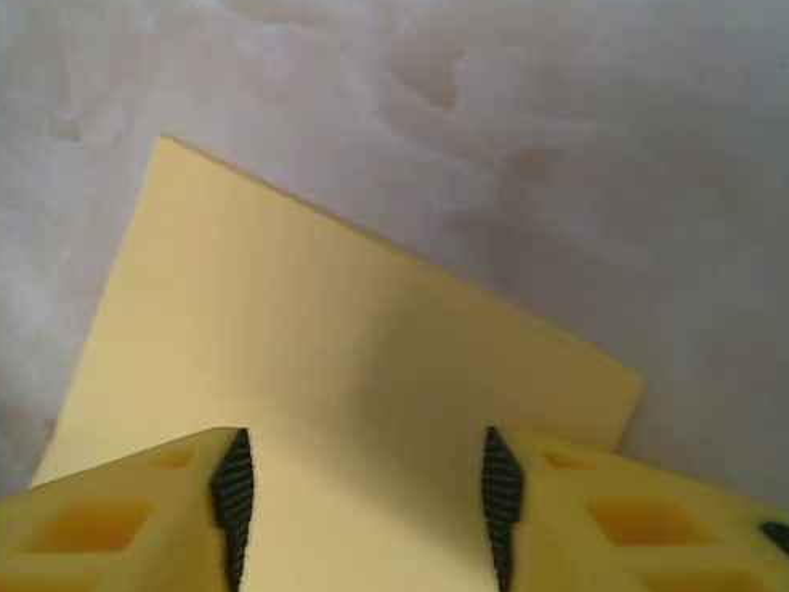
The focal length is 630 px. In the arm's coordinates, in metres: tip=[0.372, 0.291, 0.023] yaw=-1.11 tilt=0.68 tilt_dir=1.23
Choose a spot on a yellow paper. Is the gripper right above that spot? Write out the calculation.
Yellow paper: at (254, 313)
Spot straight below the gripper: (401, 438)
Gap right in the image ~ -0.030 m
Gap up in the image ~ 0.019 m
Image right, in the arm's axes = (cos(yaw), sin(yaw)) = (cos(-1.11), sin(-1.11)) = (0.445, -0.896)
Image up, in the arm's axes = (-sin(yaw), cos(yaw)) = (0.896, 0.445)
Move = gap right * image right + gap up * image up = -0.030 * (0.445, -0.896) + 0.019 * (0.896, 0.445) = (0.004, 0.035) m
Target = tip + move = (0.372, 0.291) + (0.004, 0.035) = (0.376, 0.326) m
Length of the move = sqrt(0.004**2 + 0.035**2) = 0.035 m
Lined up (within 0.02 m)? 0.035 >= 0.02, so no
